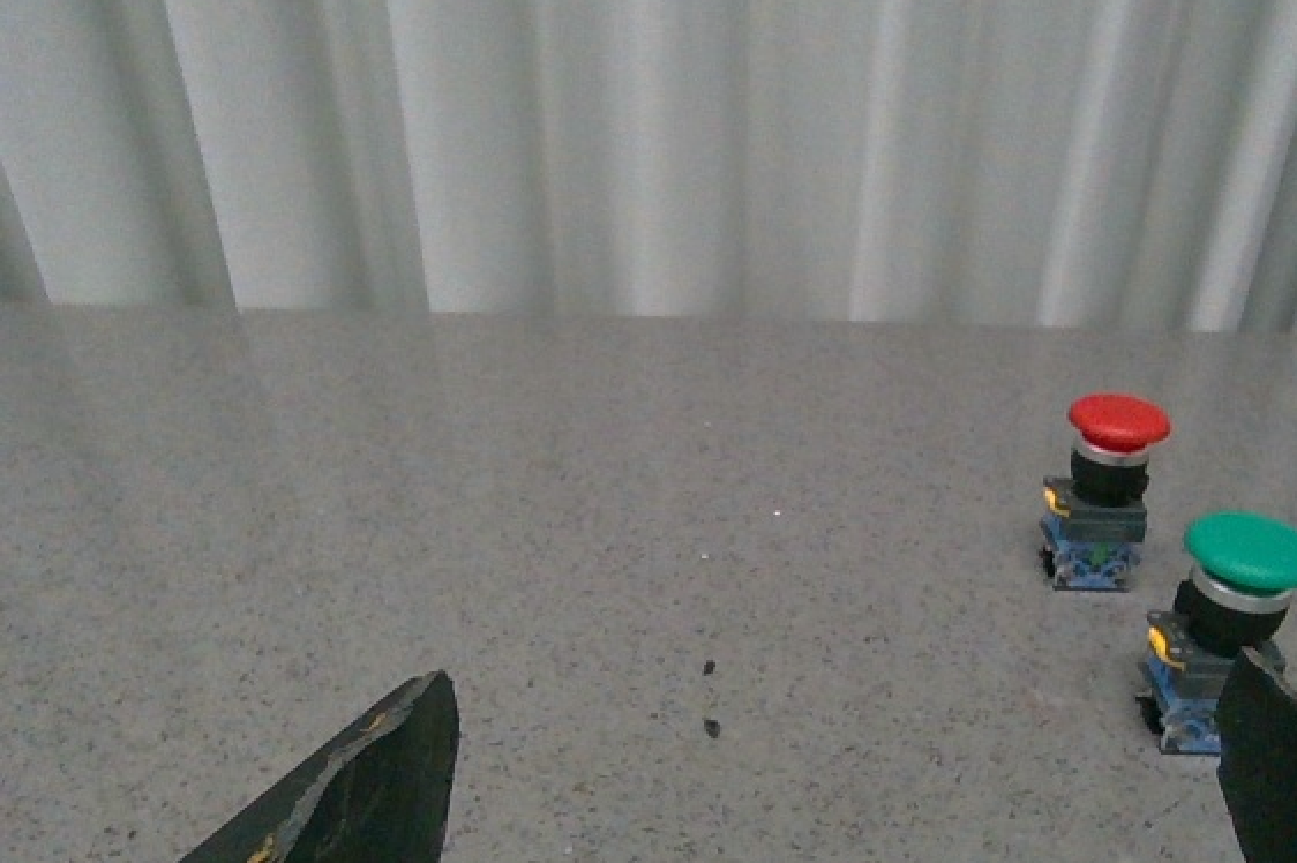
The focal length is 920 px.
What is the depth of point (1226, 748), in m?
0.099
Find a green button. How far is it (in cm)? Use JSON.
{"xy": [1254, 554], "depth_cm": 27.2}
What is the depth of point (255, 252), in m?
0.684
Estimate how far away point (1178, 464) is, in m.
0.493
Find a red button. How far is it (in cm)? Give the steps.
Position in the image: (1120, 423)
Opposite edges: (1071, 422), (1168, 422)
Size in the image = 1168 - 1071 = 97 px
Real size ≈ 3.6 cm
Depth = focal length * real size / size in the image = 920 * 3.6 / 97 = 34.1 cm
